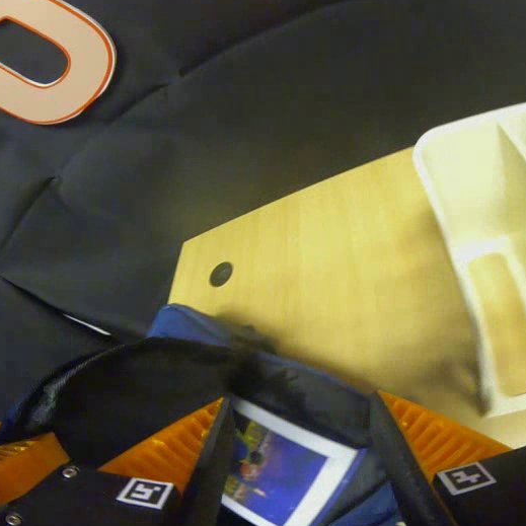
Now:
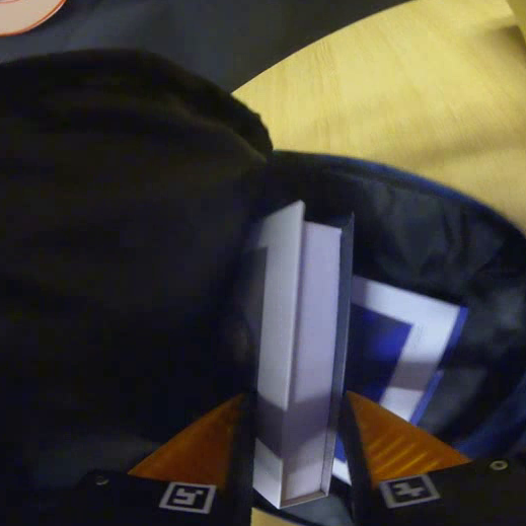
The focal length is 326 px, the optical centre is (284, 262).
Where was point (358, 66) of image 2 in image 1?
[315, 230]
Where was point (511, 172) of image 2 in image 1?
[410, 341]
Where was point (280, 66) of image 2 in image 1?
[252, 210]
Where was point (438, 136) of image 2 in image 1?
[364, 307]
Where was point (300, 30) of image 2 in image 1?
[275, 183]
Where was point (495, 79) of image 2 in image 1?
[417, 261]
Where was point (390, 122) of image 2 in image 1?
[331, 289]
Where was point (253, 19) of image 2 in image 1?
[239, 170]
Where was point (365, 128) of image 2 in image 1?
[311, 291]
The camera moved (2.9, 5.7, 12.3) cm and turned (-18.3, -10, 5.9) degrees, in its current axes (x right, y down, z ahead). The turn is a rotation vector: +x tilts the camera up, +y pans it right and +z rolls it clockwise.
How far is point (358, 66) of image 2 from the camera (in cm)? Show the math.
Same point in image 1: (315, 230)
Lens distortion: too large to triangulate
Depth by eye ~ 33.8 cm
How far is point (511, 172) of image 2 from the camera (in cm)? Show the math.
Same point in image 1: (410, 341)
Lens distortion: too large to triangulate
Depth by eye ~ 20.6 cm
